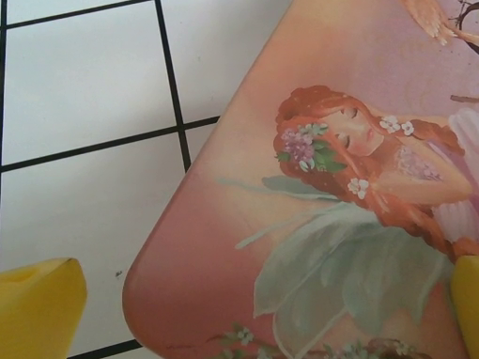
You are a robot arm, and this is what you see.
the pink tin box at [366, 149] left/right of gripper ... right
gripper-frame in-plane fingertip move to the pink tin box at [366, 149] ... right: 3 centimeters and up: 2 centimeters
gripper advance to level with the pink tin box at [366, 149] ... 3 centimeters
